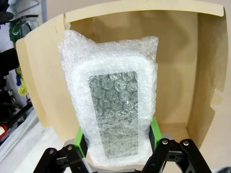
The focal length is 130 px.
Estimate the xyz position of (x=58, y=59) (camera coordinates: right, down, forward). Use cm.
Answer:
(-7.7, -3.9, 15.9)

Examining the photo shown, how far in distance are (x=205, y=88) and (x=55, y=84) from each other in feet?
0.759

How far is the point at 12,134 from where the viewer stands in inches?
44.66

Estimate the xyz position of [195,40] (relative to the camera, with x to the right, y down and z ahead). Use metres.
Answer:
(0.132, -0.080, 0.181)

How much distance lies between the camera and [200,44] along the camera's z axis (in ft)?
0.586

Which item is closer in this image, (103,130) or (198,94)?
(103,130)

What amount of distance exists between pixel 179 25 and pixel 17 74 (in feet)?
5.134

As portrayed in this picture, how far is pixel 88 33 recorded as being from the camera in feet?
0.623

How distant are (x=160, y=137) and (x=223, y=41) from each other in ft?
0.431

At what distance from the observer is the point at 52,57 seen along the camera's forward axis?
6.44 inches

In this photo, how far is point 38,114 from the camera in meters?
0.296

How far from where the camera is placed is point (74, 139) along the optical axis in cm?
11.3

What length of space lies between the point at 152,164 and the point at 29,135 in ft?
5.044

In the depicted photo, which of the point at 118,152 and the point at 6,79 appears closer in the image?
the point at 118,152

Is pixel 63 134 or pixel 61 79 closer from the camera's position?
pixel 61 79

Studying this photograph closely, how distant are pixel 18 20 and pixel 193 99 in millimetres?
1505

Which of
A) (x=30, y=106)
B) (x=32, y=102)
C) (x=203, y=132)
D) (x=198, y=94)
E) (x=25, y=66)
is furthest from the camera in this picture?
(x=30, y=106)

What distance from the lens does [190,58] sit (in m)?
0.196

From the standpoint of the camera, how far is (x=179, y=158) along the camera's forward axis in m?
0.089

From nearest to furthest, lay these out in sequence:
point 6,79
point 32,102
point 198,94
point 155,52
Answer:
point 155,52, point 198,94, point 32,102, point 6,79

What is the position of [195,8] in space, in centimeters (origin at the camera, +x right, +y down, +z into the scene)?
(7.6, -7.6, 9.2)

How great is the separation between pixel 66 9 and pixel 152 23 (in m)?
0.160

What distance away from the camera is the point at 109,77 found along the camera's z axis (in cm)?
10.2
